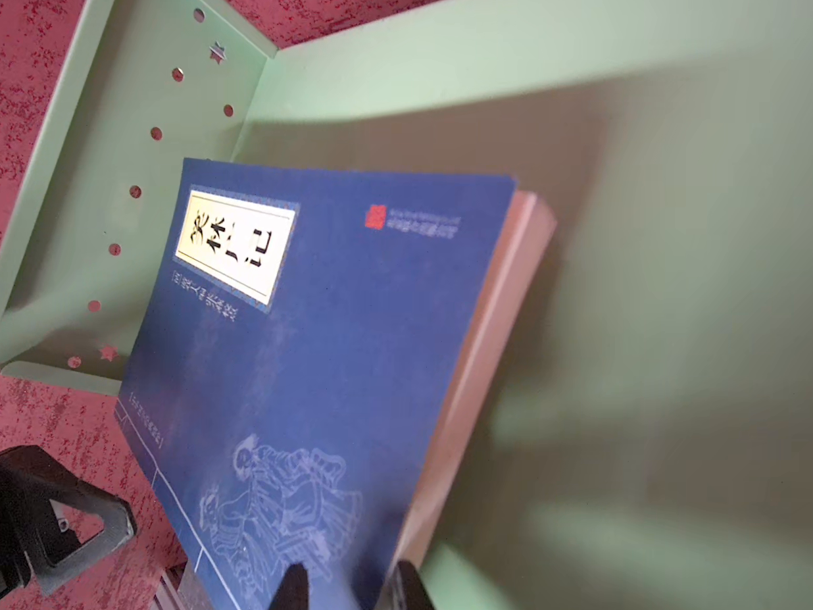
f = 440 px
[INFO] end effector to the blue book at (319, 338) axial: 5 cm
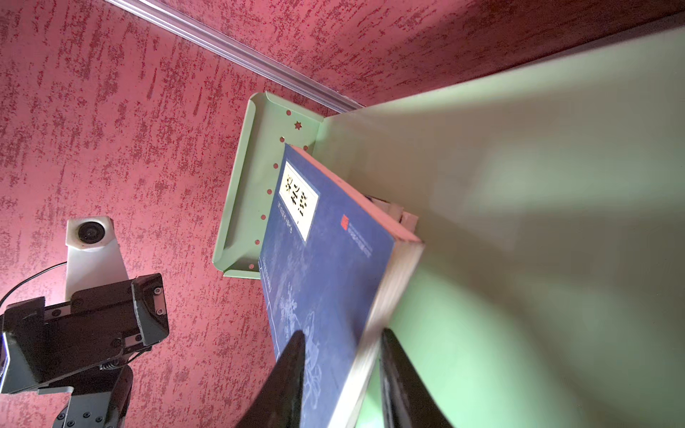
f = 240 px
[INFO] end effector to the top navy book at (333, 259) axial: 3 cm
